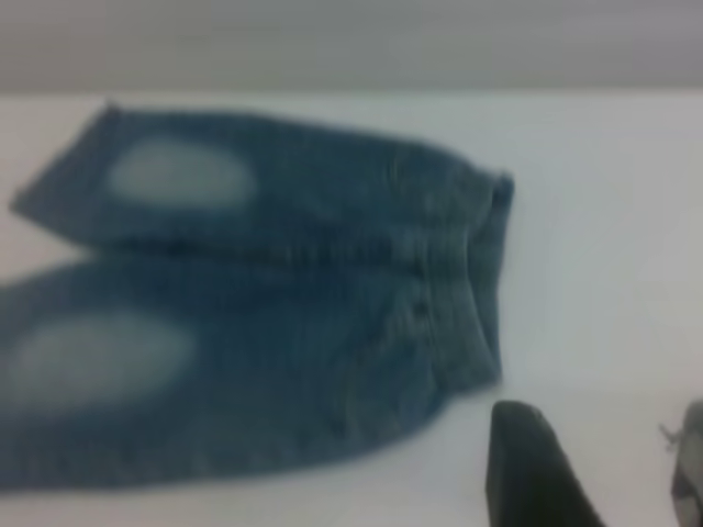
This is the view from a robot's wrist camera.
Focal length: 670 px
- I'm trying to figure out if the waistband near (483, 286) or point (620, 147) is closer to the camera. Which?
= waistband near (483, 286)
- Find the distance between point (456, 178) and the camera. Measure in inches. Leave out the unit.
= 24.5
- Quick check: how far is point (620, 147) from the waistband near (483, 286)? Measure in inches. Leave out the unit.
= 8.6
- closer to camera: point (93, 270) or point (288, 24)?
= point (93, 270)
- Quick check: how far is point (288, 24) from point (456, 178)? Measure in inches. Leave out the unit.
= 11.3
